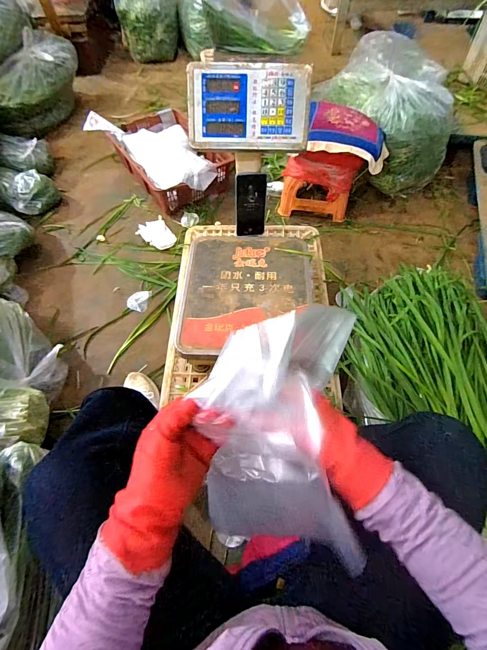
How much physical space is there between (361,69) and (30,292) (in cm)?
140.0

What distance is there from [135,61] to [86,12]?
1.047 feet

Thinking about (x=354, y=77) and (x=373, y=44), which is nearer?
(x=354, y=77)

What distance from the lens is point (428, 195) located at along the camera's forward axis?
45.94 inches

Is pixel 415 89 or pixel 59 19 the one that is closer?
pixel 415 89

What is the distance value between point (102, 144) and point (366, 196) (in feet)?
3.815

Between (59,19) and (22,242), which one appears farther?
(59,19)

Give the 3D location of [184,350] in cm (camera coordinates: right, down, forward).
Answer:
(-12.0, 5.1, 62.5)

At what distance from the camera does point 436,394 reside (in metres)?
0.565

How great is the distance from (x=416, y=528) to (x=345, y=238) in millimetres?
964

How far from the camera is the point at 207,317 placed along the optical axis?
66.9cm

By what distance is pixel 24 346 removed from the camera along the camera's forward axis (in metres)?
0.807

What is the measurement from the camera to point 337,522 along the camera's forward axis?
32.6cm

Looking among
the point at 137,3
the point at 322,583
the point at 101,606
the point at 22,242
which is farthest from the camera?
the point at 137,3

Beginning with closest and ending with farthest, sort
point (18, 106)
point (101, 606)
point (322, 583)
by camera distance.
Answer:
point (101, 606) → point (322, 583) → point (18, 106)

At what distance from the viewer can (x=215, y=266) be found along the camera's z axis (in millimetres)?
738

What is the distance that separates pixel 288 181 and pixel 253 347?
34.92 inches

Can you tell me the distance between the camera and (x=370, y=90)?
3.552 ft

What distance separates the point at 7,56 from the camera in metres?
1.256

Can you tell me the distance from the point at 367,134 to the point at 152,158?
0.728 meters

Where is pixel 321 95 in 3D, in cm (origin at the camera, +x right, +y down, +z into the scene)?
(36.2, -106.9, 143.8)

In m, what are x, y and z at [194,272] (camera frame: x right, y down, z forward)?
(-0.116, -0.123, 0.726)

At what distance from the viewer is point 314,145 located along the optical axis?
94.6 centimetres
